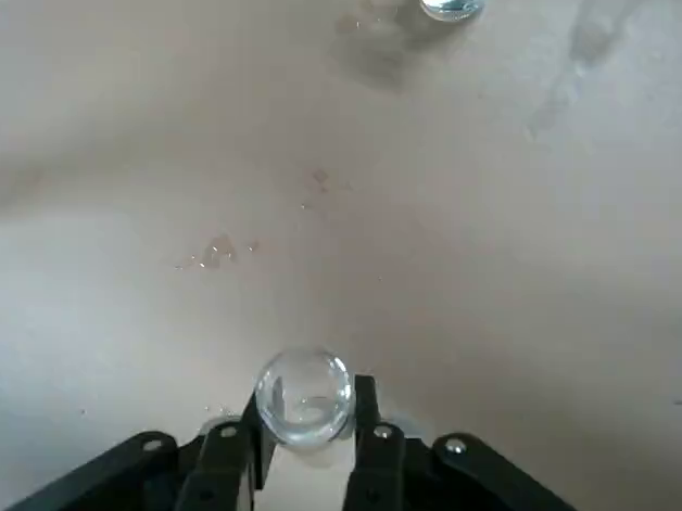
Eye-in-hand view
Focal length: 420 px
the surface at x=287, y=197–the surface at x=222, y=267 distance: 76 millimeters
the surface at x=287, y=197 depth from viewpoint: 334 millimeters
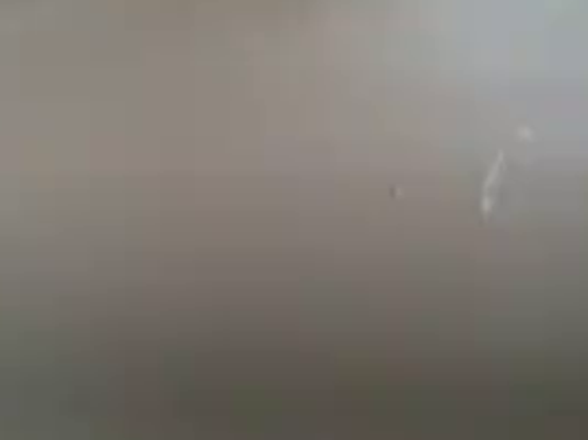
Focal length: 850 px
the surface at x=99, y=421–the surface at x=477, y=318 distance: 138 millimeters
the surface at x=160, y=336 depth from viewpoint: 298 millimeters
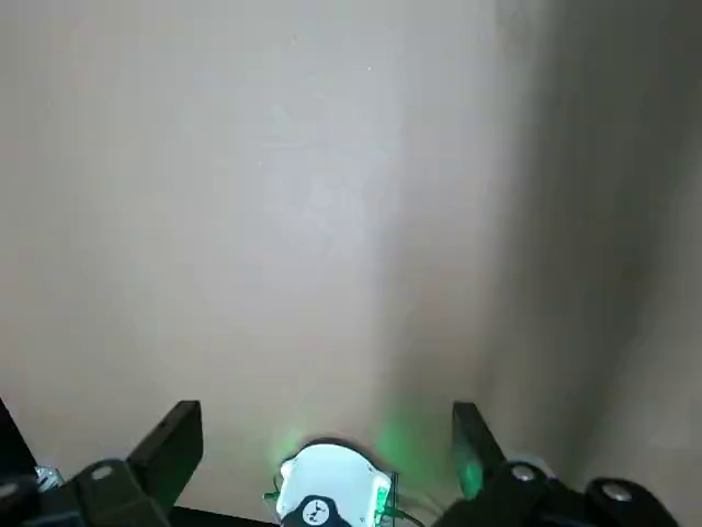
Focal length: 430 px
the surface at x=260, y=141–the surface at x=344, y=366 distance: 328 millimeters
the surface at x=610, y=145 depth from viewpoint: 424 millimeters
